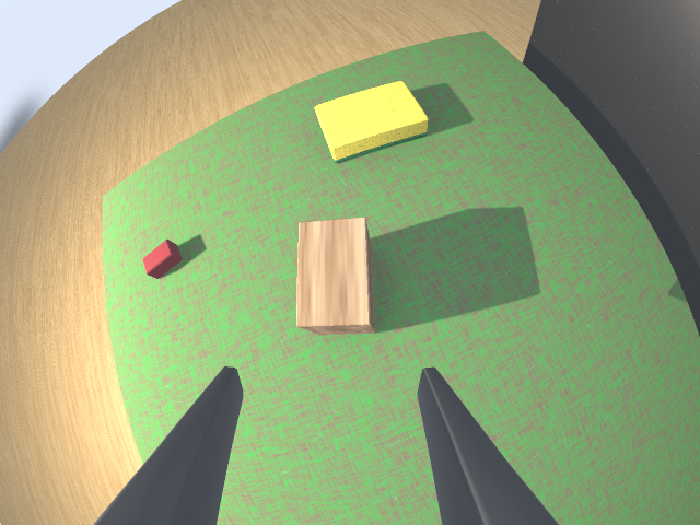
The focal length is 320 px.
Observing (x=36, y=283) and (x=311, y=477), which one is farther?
(x=36, y=283)

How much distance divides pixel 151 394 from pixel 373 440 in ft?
0.798

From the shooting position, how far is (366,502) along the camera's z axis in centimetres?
22.7

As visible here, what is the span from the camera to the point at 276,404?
0.266m

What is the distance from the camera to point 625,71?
0.285 m

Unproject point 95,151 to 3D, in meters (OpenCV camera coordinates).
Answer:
(-2.018, -0.881, 1.834)

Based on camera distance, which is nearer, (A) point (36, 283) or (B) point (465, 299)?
(B) point (465, 299)

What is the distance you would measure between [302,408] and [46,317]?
2.375 m

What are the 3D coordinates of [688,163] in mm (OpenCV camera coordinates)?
(481, -141, 246)

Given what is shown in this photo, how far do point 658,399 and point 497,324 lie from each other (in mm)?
232

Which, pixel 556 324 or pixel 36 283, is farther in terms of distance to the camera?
pixel 36 283

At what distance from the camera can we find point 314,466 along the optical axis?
244 millimetres

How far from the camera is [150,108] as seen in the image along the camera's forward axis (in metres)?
1.846

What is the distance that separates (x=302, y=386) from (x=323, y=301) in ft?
0.342

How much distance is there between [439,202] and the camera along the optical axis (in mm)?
304

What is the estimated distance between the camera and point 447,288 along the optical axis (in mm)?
278

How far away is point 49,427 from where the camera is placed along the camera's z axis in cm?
120.2

